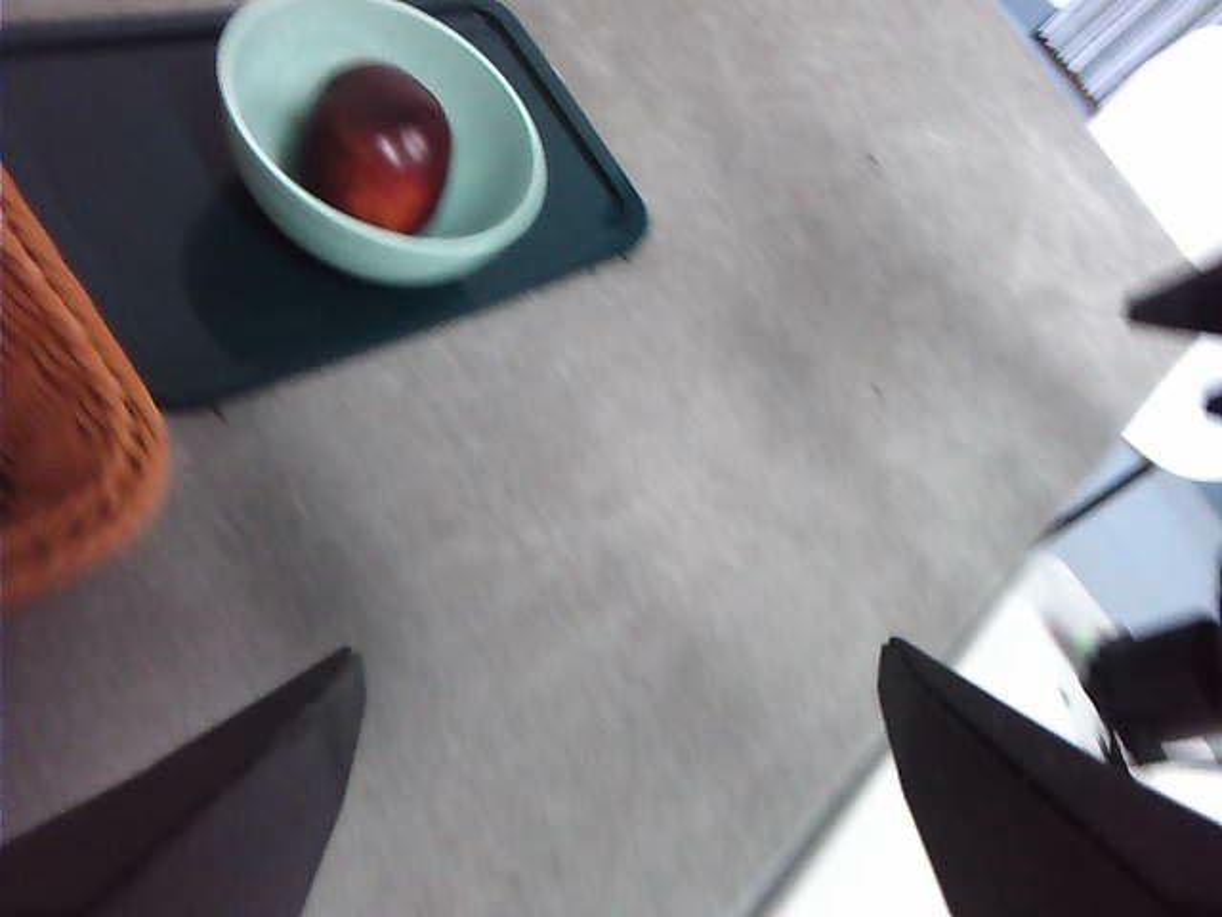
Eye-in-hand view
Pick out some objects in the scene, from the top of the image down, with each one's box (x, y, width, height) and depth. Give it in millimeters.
- light green bowl: [218, 0, 328, 285]; 335 mm
- dark green tray: [0, 0, 647, 407]; 330 mm
- dark red apple: [298, 63, 153, 170]; 321 mm
- brown wicker basket: [0, 168, 168, 441]; 233 mm

